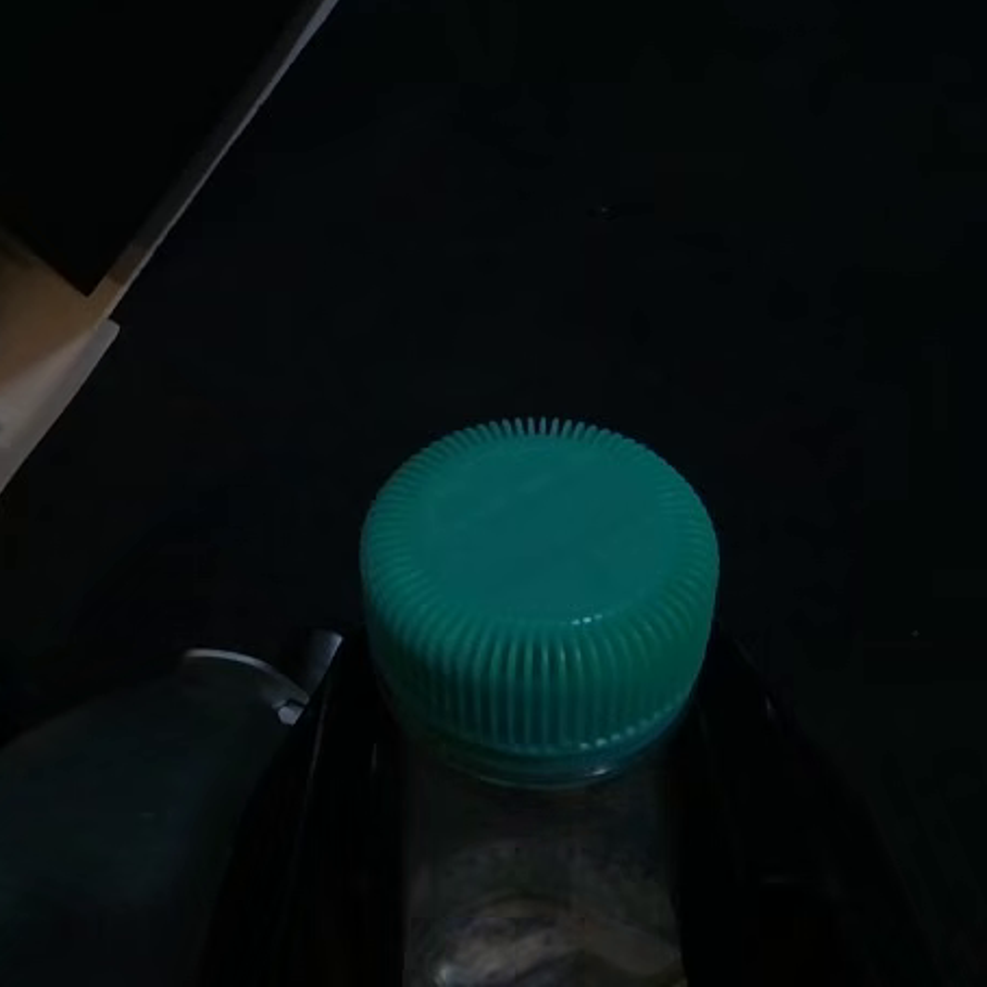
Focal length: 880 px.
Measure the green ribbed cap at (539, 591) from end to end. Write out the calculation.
True size ≈ 3.2 cm
Edge pixels: (539, 420), (539, 783)
Apparent size = 783 − 420 = 363 px
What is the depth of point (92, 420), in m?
0.608
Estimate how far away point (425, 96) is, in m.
0.633
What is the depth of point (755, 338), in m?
0.584
